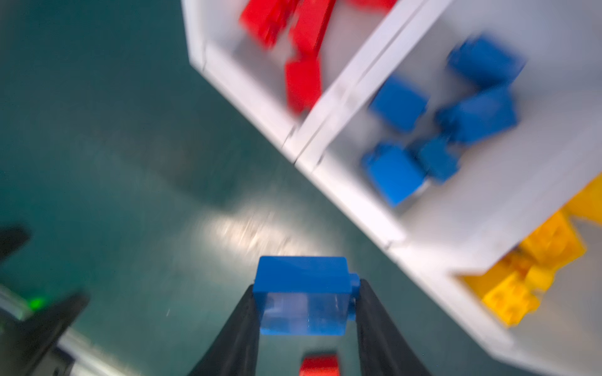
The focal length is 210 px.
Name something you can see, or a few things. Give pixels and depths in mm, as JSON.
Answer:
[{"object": "blue lego", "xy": [304, 293], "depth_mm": 80}]

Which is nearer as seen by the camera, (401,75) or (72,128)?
(401,75)

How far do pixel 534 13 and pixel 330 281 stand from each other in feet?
0.727

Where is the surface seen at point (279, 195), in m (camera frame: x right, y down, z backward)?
(-0.021, 0.013, -0.220)

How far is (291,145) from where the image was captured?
17.2 cm

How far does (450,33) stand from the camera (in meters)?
0.185

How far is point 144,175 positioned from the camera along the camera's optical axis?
0.754 ft

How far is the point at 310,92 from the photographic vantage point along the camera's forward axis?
0.605 ft

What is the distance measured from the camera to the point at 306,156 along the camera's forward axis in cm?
17.1

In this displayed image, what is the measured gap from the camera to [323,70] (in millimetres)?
199

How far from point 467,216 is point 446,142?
67 millimetres

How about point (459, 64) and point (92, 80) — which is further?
point (92, 80)

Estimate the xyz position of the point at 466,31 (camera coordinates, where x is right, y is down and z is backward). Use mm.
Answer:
(145, -121, -182)

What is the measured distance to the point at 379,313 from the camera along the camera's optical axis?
74mm

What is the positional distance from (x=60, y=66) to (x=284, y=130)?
259 millimetres

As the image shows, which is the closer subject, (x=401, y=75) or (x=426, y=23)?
(x=426, y=23)

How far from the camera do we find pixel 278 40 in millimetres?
198

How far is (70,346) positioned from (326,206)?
36.1 centimetres
